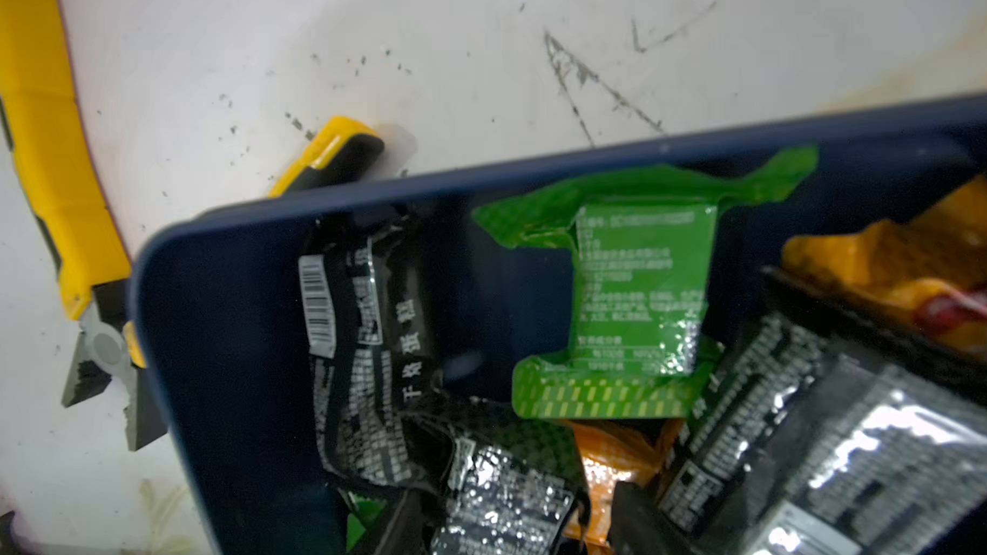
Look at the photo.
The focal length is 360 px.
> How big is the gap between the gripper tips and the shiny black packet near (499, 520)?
0.2 inches
